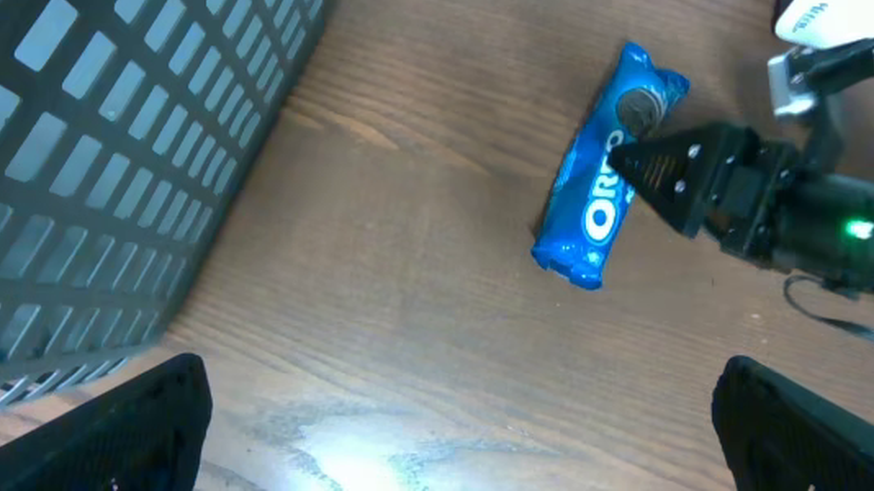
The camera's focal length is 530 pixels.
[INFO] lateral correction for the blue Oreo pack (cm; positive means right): 9.5
